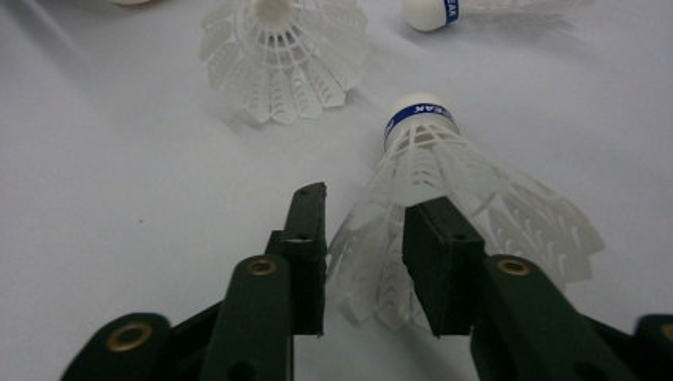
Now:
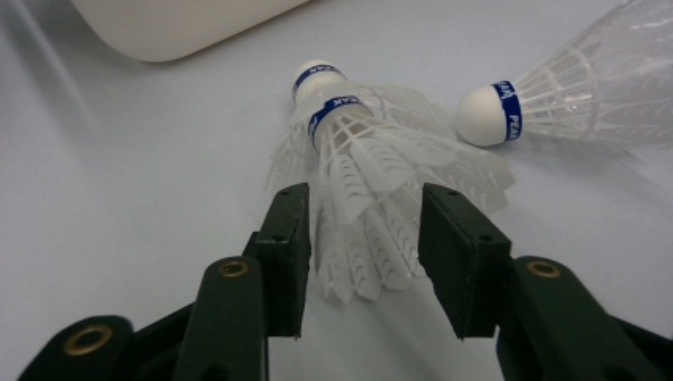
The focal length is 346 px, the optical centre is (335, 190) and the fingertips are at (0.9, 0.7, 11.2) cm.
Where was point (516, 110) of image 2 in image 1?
out of view
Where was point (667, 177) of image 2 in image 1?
[597, 35]
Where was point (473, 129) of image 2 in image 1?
[420, 16]
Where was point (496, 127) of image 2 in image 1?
[438, 12]
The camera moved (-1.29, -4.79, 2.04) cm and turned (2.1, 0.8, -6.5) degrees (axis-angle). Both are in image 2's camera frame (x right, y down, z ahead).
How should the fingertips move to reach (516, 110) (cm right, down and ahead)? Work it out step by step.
In image 1: out of view, so can't triangulate
Estimated depth ≈ 13.6 cm
Right of the camera = (x - centre x) · depth / focal length = (516 - 335) · 13.6 / 346 = 7.1 cm
Down from the camera = (y - centre y) · depth / focal length = (110 - 190) · 13.6 / 346 = -3.1 cm
From the fingertips = (right, down, depth) - fingertips = (7.1, -3.1, 13.6) - (0.9, 0.7, 11.2) = (6.2, -3.8, 2.4) cm
Is that point where the fingertips would close? no
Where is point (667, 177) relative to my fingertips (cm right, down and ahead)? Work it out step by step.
In image 1: (597, 35)
Lens distortion: small
Corrected for the turn = (597, 35) rotated by (-2.1, -0.8, 6.5) degrees = (601, 81)
Disparity in y = 81 - 177 = -96 px
Pixels from centre = 81 - 190 = -109 px
Depth = (focal length · move down - pixels from centre · move ahead) / disparity = (346 · (-4.79) - (-109) · 2.04) / (-96) = (-1657.34 - (-222.36)) / (-96) = -1434.98 / (-96) = 14.9 cm
Right of the camera = (x - centre x) · depth / focal length = (667 - 335) · 14.9 / 346 = 14.3 cm
Down from the camera = (y - centre y) · depth / focal length = (177 - 190) · 14.9 / 346 = -0.6 cm
From the fingertips = (right, down, depth) - fingertips = (14.3, -0.6, 14.9) - (0.9, 0.7, 11.2) = (13.4, -1.3, 3.7) cm
Is that point where the fingertips would close? no
